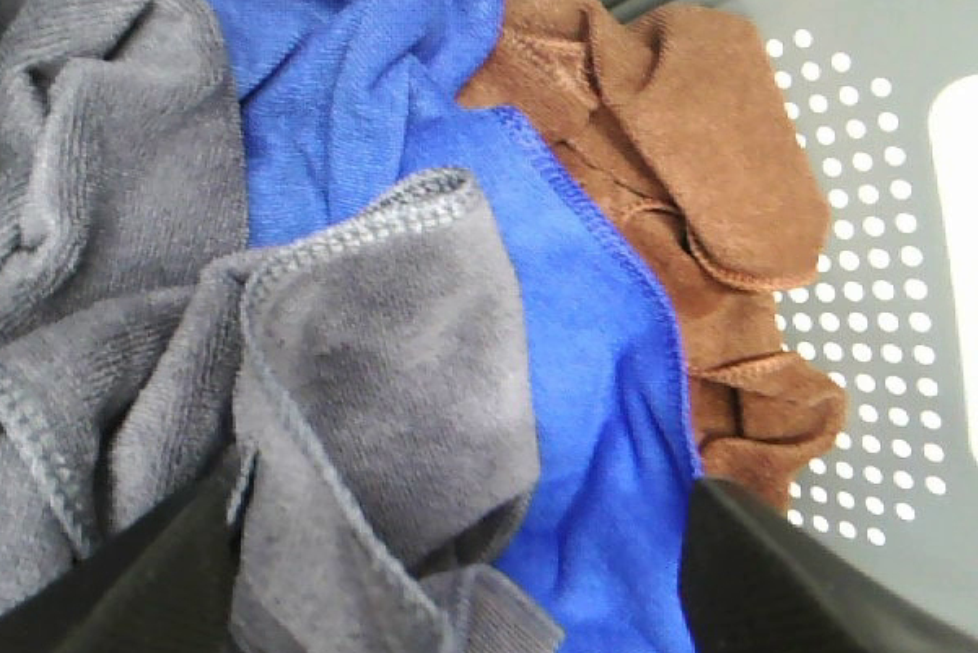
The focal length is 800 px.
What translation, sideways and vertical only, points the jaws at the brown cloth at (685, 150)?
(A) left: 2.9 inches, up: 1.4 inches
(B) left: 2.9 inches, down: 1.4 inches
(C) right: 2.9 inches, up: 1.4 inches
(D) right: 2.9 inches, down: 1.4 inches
C

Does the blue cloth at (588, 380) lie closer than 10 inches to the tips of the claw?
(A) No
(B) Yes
B

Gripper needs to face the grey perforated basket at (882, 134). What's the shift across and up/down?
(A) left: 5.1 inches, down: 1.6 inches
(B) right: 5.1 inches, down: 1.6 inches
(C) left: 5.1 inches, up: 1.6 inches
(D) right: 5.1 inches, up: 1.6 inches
D

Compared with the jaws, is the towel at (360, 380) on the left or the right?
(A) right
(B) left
B

